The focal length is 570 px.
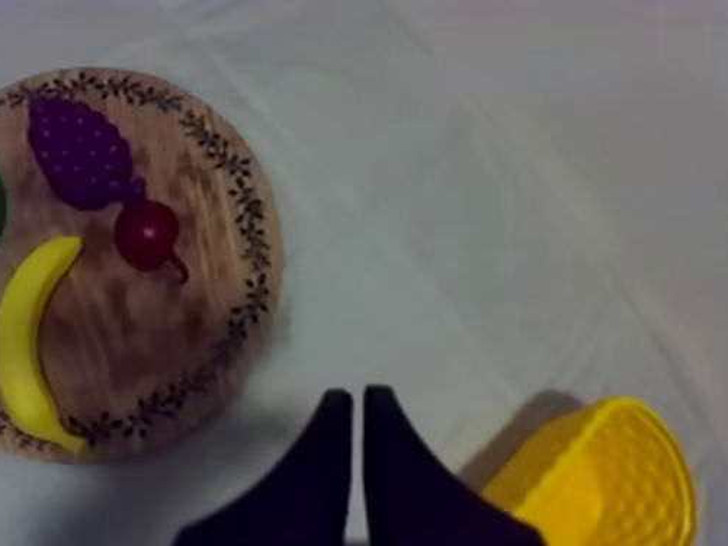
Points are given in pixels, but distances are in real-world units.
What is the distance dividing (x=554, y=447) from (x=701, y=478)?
1.078 feet

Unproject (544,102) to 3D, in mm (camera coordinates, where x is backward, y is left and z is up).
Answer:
(-513, -174, 167)

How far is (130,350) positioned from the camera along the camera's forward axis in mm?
367

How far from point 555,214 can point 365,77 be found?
0.234m

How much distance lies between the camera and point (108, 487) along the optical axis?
0.336 meters

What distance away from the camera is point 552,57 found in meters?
0.482

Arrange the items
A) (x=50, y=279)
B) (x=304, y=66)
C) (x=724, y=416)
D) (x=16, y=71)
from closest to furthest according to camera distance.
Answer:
(x=50, y=279)
(x=16, y=71)
(x=304, y=66)
(x=724, y=416)

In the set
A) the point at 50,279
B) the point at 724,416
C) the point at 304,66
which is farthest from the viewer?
the point at 724,416

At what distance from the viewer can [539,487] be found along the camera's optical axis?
1.112 ft

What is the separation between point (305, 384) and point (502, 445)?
7.04 inches

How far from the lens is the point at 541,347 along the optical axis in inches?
19.64

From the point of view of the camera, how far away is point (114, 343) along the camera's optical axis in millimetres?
366

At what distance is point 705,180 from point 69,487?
22.69 inches

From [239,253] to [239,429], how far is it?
128 millimetres

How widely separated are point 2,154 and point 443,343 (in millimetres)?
390

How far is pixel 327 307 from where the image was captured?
0.433 meters

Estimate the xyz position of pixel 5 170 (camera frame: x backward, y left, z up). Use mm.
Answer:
(-365, 275, 78)

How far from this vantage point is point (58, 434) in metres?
0.312

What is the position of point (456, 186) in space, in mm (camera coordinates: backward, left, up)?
(-514, -86, 80)

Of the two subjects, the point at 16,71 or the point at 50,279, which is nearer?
the point at 50,279

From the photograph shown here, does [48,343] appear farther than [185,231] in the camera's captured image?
No

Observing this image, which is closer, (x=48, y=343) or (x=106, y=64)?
(x=48, y=343)

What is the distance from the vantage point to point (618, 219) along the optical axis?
52.9cm
